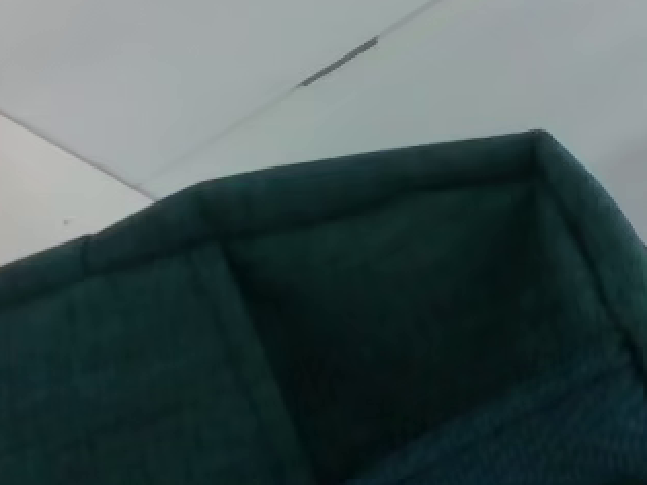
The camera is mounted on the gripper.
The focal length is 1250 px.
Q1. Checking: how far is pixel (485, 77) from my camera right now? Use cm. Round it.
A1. 62 cm from the camera.

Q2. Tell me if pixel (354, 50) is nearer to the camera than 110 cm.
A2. Yes

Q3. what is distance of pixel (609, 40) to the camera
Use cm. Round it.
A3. It's roughly 64 cm from the lens.

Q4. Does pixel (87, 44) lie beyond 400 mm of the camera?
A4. Yes

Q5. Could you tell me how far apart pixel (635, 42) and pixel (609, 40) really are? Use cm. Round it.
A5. Roughly 2 cm.

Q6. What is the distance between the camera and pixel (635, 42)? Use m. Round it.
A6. Roughly 0.66 m from the viewpoint.

